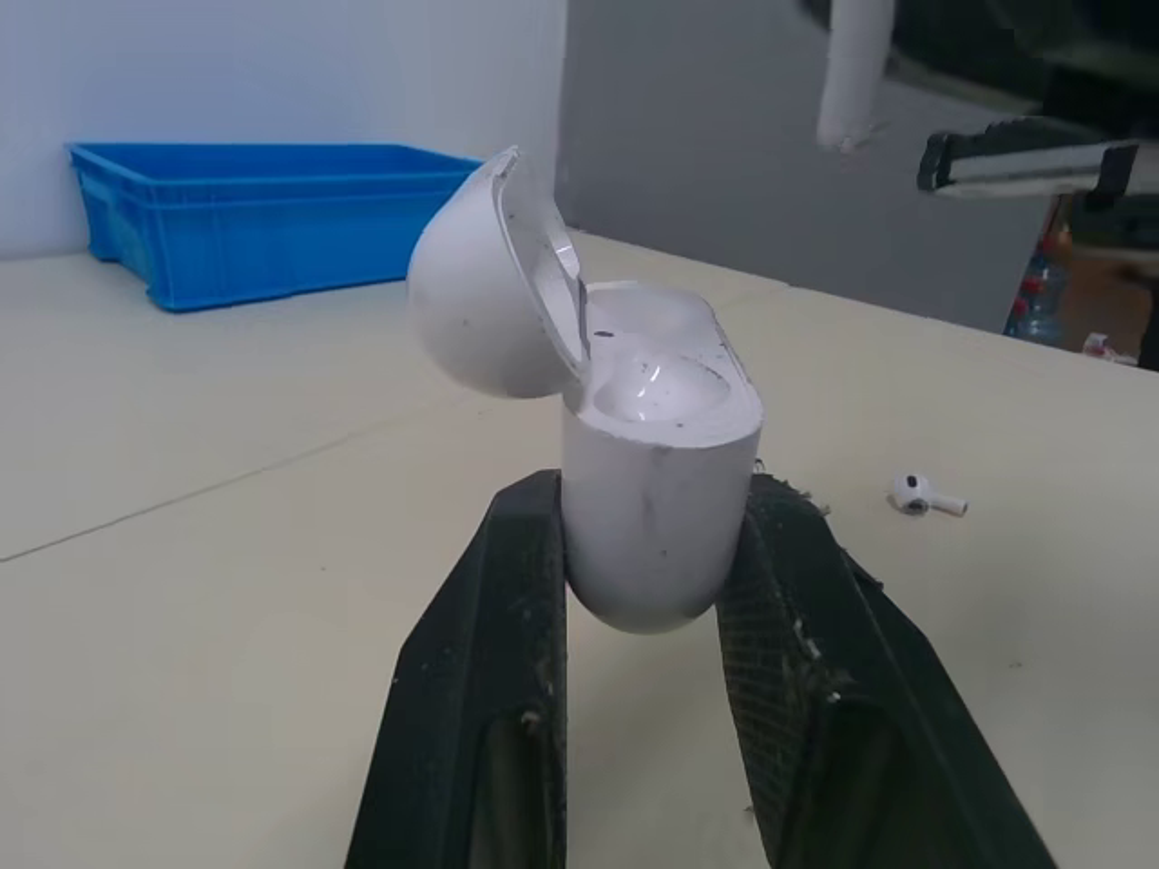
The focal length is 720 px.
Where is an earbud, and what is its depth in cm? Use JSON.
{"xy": [915, 496], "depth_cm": 29.0}
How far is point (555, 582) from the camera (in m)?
0.068
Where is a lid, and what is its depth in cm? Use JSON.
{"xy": [493, 279], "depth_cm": 6.5}
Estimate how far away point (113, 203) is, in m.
0.464
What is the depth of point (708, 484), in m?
0.070
